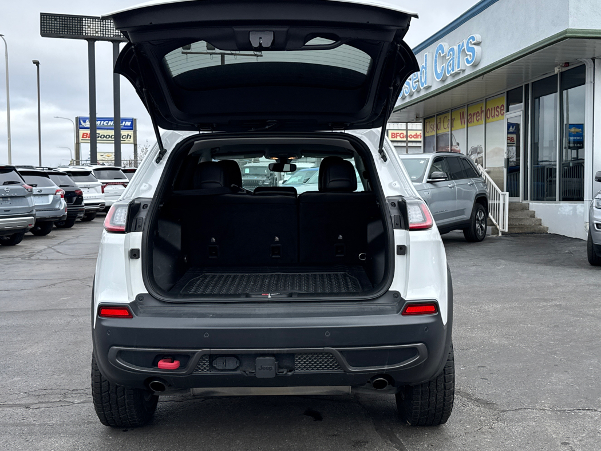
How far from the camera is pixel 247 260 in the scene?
174 inches

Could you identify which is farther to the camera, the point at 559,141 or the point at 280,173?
the point at 559,141

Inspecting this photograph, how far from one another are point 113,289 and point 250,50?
1.28 meters

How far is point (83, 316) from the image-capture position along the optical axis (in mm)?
6551

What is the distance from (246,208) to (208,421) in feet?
4.56

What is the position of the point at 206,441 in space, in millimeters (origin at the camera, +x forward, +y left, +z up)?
(3436, 488, -1117)

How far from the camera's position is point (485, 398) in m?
4.04

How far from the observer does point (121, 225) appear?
3.12 meters

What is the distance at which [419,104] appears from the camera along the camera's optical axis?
70.2 ft

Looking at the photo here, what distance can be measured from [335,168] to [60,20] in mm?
35255

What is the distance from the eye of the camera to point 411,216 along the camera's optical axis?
3.15m

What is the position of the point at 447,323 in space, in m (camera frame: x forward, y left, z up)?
(3.06, -0.68, -0.45)

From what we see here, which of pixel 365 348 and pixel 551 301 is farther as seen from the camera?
pixel 551 301

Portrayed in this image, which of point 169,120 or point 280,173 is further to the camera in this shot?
point 280,173

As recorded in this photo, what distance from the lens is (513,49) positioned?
45.7 ft

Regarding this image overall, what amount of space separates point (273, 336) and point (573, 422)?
6.27 feet

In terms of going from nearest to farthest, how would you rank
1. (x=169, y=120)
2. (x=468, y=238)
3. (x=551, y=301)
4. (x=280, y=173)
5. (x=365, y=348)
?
(x=365, y=348), (x=169, y=120), (x=280, y=173), (x=551, y=301), (x=468, y=238)

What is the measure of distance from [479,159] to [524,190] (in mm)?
3067

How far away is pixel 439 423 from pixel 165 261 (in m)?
1.69

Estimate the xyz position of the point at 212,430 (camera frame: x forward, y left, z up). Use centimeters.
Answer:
(358, 48, -111)

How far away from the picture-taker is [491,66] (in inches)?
587

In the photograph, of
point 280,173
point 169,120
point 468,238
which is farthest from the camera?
point 468,238

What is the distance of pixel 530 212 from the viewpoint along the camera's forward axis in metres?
15.5
